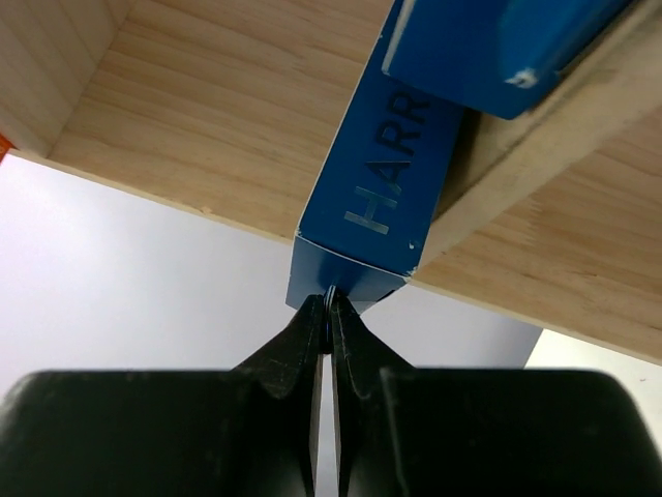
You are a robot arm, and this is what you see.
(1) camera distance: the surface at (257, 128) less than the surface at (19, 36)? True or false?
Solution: false
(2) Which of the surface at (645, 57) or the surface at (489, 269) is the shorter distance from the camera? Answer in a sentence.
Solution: That's the surface at (645, 57).
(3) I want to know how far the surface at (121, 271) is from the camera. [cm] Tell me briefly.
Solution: Estimated at 48 cm.
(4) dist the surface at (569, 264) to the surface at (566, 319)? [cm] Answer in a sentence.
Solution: I get 3 cm.
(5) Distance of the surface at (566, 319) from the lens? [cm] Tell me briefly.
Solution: Around 24 cm.
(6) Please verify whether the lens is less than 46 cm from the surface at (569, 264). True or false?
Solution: true
